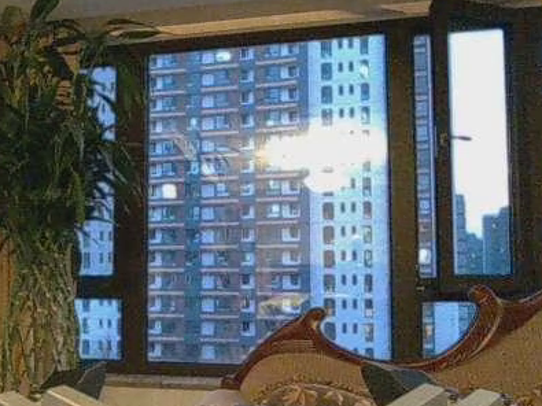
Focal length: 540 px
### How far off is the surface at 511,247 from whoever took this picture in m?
2.32

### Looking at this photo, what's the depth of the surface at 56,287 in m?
1.77

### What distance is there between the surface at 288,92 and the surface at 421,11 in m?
0.63

